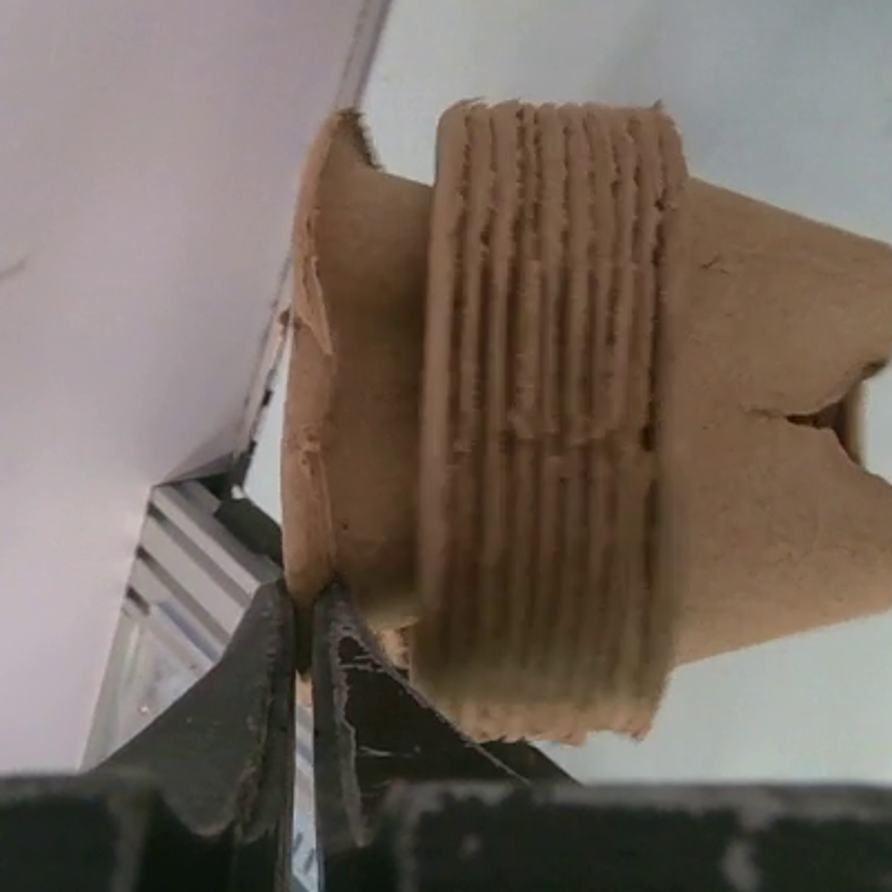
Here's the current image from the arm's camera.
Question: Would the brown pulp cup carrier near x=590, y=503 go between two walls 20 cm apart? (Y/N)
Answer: Y

